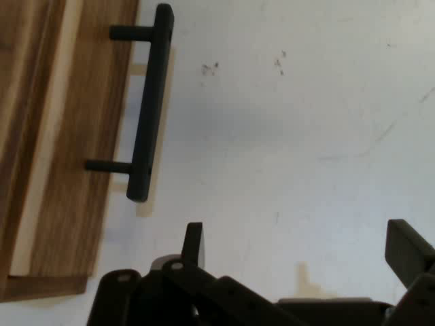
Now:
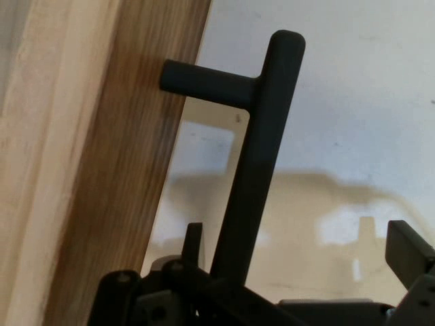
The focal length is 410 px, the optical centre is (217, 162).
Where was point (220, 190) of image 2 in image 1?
[280, 111]
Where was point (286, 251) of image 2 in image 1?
[325, 137]
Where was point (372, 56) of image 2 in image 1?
[352, 27]
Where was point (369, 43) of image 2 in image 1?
[349, 21]
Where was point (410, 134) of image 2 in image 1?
[382, 62]
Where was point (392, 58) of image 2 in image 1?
[364, 26]
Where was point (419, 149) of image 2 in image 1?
[389, 69]
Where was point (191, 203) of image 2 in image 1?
[264, 121]
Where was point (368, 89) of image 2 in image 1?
[354, 44]
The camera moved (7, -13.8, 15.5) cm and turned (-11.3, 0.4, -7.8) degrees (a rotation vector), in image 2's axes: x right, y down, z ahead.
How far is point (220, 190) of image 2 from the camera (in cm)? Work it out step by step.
In image 1: (280, 111)
Lens distortion: small
Without the rotation = (280, 111) rotated by (11.3, -0.4, 7.8) degrees = (292, 36)
Parallax in y = 36 - 190 = -154 px
Pixels from centre = 36 - 162 = -126 px
Depth = (focal length × move down - pixels from centre × move ahead) / parallax = (410 × (-13.8) - (-126) × 15.5) / (-154) = (-5658 - (-1953)) / (-154) = -3705 / (-154) = 24.1 cm
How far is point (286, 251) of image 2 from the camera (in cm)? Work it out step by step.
In image 1: (325, 137)
Lens distortion: small
Without the rotation = (325, 137) rotated by (11.3, -0.4, 7.8) degrees = (333, 70)
Parallax in y = 70 - 251 = -181 px
Pixels from centre = 70 - 162 = -92 px
Depth = (focal length × move down - pixels from centre × move ahead) / parallax = (410 × (-13.8) - (-92) × 15.5) / (-181) = (-5658 - (-1426)) / (-181) = -4232 / (-181) = 23.4 cm
